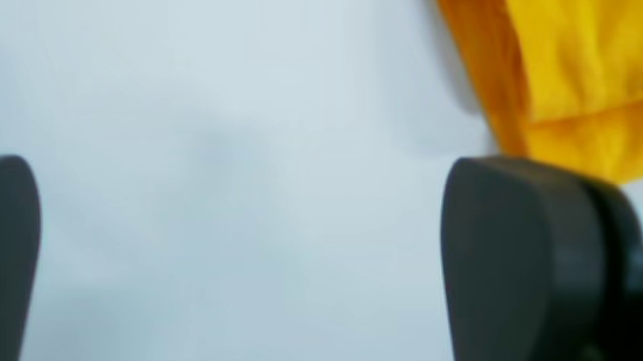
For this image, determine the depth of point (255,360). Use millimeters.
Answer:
222 mm
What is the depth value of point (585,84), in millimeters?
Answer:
182 mm
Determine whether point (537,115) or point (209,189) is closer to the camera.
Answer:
Point (537,115)
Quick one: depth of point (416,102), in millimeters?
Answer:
209 mm
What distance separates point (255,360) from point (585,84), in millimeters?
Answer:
134 mm
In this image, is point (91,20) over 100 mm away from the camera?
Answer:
Yep
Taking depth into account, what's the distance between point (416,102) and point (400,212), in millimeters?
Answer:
35 mm
